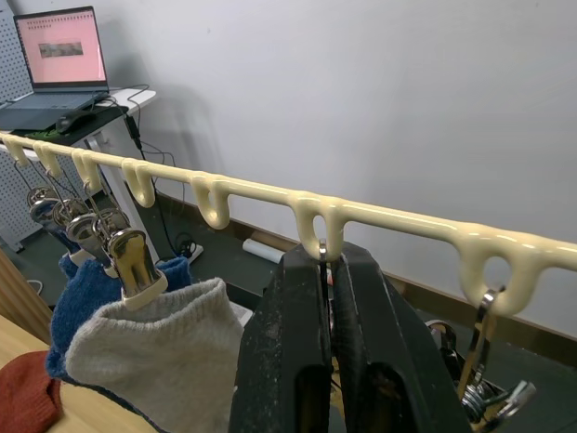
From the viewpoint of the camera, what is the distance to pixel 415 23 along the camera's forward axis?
0.709 m

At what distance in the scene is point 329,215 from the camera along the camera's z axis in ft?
0.293

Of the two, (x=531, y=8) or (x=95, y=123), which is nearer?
(x=531, y=8)

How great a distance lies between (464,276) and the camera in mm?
78

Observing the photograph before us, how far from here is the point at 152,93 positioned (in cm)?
107.5

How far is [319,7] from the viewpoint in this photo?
0.781 metres

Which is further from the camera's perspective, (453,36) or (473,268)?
(453,36)

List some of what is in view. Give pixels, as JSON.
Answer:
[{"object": "clip hanger", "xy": [225, 190]}]

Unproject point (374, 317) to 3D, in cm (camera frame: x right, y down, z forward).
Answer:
(1.6, 1.9, 6.7)

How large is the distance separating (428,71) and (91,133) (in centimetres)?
81.4

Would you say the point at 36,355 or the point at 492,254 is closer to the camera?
the point at 492,254

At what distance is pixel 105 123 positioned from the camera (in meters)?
0.947

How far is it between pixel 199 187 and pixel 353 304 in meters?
0.059

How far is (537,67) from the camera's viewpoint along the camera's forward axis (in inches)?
25.67

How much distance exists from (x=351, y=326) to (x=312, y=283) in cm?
1.2

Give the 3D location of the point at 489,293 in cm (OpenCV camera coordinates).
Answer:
(4.3, 1.6, 7.6)

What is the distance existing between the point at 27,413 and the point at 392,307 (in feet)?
1.341

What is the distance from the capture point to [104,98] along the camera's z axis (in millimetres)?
1089
